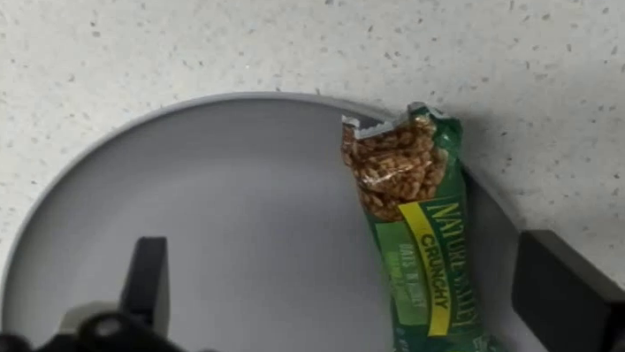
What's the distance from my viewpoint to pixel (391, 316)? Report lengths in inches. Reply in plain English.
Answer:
Pixel (391, 316) is at a depth of 12.3 in.
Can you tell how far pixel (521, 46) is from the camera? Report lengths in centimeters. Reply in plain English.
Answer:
Relative to the camera, pixel (521, 46) sits at a depth of 28.2 cm.
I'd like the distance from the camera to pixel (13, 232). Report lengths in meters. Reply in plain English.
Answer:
Pixel (13, 232) is at a depth of 0.302 m.
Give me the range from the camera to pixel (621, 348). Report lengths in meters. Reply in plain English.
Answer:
Along the camera's viewing axis, pixel (621, 348) is 0.103 m out.
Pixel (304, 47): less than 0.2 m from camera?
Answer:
No
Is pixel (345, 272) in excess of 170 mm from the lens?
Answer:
Yes
